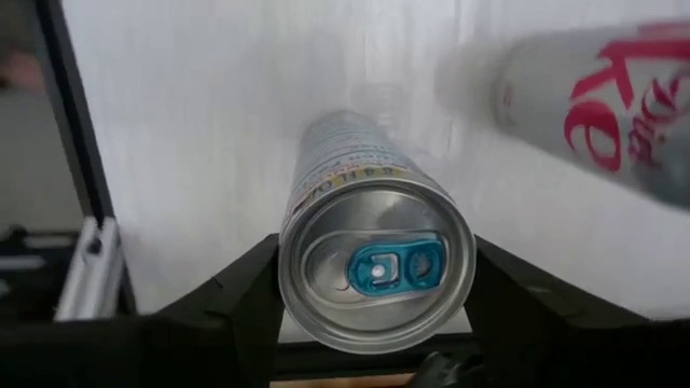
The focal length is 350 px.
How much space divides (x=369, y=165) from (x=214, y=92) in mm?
140

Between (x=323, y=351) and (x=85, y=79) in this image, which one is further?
(x=323, y=351)

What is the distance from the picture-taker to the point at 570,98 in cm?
14.4

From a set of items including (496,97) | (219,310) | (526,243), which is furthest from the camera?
(526,243)

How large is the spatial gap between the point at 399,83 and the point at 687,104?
12.8 cm

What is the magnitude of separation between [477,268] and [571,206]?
0.618 ft

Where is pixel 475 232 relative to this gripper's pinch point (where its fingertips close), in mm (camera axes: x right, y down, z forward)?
(81, 8, 131)

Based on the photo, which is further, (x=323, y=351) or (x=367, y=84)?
(x=323, y=351)

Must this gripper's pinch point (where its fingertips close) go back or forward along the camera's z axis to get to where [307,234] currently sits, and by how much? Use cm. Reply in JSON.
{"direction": "back", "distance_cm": 2.1}

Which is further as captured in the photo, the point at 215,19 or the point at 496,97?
the point at 496,97

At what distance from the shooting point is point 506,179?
0.228 metres

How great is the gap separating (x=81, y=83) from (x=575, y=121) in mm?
246

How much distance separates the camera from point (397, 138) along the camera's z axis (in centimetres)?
21.3

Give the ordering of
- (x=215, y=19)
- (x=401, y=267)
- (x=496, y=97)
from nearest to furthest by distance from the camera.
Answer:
(x=401, y=267), (x=215, y=19), (x=496, y=97)

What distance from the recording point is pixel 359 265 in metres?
0.090

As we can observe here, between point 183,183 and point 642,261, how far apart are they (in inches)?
13.04

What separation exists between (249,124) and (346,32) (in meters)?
0.075

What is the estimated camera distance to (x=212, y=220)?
0.732ft

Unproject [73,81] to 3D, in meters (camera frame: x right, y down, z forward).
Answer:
(-0.148, -0.062, 0.188)

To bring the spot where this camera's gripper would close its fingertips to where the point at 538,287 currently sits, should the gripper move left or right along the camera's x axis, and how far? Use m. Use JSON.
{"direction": "right", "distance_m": 0.031}

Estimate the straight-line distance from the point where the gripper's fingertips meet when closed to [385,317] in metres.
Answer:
0.020

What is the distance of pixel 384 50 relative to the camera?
0.641 ft

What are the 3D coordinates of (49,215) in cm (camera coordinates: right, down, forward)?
(-18.5, 1.3, 21.6)

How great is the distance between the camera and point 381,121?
0.209 m

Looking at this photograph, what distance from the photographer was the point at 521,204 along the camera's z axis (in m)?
0.235

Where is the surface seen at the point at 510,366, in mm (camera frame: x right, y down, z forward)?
(39, 40, 80)

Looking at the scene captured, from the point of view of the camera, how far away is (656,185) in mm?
115
